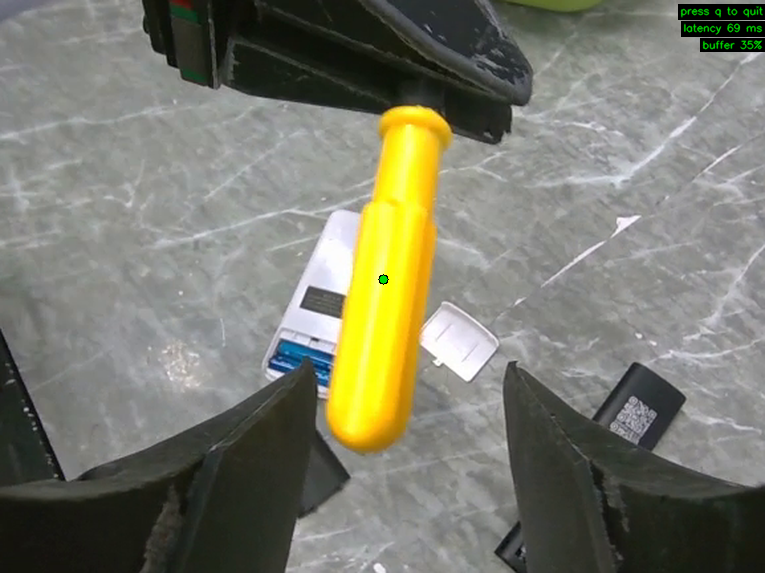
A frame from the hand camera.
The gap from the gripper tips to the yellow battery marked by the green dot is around 1.7 in.
